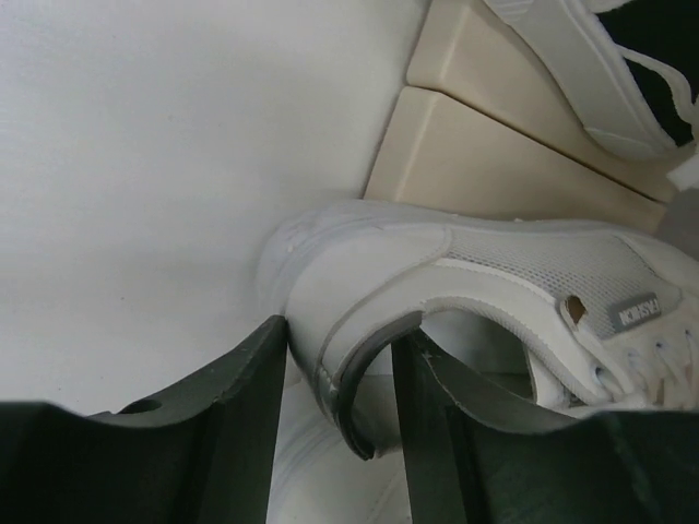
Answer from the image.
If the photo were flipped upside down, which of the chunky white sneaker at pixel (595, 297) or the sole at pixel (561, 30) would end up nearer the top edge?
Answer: the chunky white sneaker
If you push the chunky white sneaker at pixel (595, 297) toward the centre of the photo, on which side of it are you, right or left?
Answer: right
